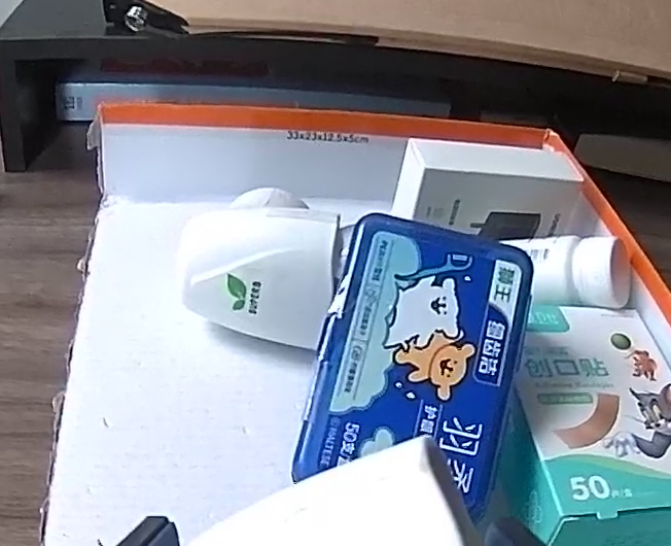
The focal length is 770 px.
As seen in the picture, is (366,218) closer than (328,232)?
Yes

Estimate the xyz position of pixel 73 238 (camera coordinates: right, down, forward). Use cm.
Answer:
(-12.2, -1.8, 34.6)

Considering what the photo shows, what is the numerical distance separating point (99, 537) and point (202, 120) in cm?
20.6

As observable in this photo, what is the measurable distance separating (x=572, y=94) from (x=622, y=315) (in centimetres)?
15.4

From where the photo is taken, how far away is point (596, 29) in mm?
382

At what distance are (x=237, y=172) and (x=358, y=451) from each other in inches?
7.62

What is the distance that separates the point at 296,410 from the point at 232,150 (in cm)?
14.8

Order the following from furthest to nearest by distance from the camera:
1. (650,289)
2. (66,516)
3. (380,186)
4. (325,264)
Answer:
(380,186), (650,289), (325,264), (66,516)

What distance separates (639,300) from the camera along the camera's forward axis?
0.971 feet

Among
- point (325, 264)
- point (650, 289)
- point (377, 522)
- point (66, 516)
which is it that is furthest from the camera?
point (650, 289)

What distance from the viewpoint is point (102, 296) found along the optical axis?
312 millimetres

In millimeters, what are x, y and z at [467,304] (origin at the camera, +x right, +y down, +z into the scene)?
(40, 9, 232)

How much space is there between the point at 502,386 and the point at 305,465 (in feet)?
0.207

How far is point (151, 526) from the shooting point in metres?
0.132

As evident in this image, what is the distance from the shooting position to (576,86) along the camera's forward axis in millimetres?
390

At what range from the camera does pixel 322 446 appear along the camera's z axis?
21.7 cm

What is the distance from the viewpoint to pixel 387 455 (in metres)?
0.118

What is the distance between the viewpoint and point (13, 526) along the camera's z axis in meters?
0.219

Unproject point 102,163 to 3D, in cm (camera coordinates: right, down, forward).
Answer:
(-11.3, -5.5, 36.1)

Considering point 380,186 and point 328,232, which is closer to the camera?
point 328,232

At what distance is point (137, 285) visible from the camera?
0.320 meters

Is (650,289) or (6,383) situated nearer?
(6,383)

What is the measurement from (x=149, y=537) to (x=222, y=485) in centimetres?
11.9
